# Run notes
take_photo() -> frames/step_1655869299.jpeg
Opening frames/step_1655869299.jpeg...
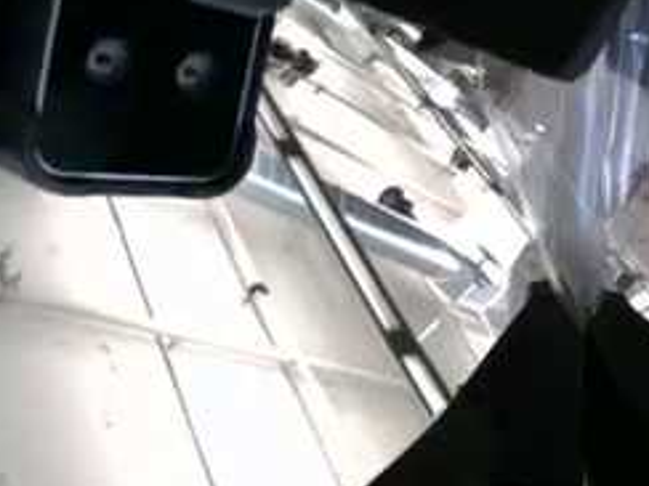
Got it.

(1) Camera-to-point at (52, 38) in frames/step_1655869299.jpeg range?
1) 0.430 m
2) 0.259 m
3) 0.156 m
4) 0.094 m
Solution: 3
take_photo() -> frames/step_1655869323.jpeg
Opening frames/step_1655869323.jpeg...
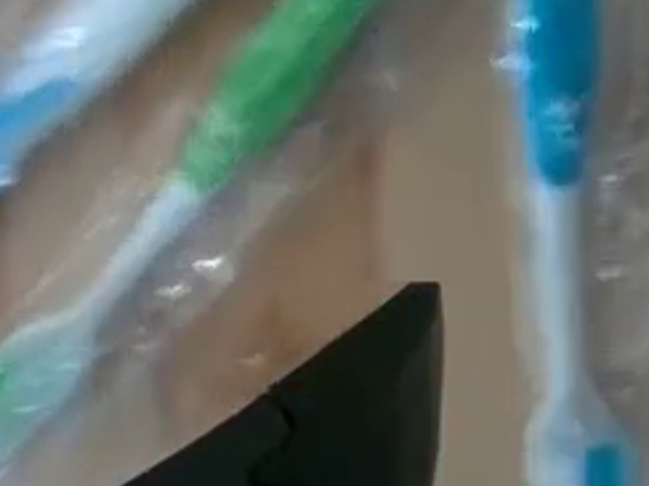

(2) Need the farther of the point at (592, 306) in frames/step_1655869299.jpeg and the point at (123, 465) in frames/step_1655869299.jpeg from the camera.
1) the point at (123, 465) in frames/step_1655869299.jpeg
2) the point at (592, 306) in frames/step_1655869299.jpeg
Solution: 1
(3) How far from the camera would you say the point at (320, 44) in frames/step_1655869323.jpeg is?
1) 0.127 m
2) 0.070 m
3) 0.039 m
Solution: 1
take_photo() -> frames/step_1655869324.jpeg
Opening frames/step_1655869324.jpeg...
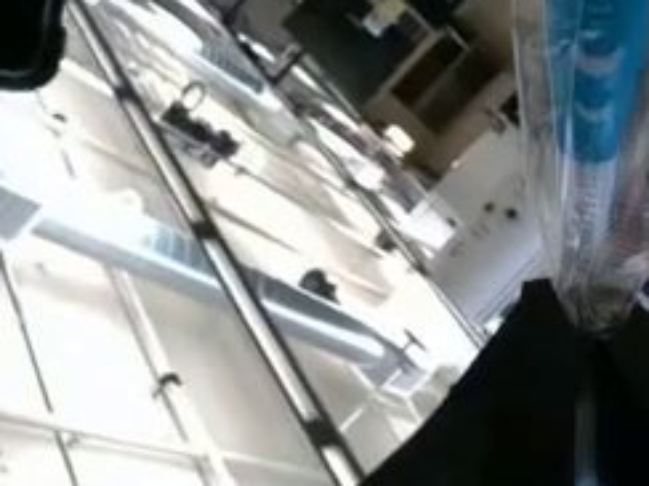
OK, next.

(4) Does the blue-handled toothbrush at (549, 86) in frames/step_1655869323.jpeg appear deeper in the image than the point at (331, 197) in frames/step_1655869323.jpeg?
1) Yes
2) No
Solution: 2
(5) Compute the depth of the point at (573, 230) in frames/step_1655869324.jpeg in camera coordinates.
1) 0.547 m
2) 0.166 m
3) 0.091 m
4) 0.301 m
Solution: 3
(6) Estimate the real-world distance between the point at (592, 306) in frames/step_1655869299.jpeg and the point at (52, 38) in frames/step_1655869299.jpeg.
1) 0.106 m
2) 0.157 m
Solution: 1
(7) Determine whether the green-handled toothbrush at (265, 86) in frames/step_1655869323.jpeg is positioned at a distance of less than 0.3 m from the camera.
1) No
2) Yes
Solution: 2
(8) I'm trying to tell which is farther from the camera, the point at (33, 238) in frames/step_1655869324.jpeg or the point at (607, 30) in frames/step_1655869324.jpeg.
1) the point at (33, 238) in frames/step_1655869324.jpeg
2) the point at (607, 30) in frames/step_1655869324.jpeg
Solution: 1
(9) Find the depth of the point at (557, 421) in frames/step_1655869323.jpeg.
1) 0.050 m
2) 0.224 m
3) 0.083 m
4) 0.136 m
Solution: 4
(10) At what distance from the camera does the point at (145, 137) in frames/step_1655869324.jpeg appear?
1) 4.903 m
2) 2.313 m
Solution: 1
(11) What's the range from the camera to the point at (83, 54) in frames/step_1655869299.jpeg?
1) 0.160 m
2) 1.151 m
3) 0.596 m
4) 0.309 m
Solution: 1
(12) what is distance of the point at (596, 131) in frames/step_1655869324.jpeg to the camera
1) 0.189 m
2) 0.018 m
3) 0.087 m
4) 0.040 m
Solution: 3
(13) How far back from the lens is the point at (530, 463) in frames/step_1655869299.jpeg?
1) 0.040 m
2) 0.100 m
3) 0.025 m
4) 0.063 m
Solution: 4
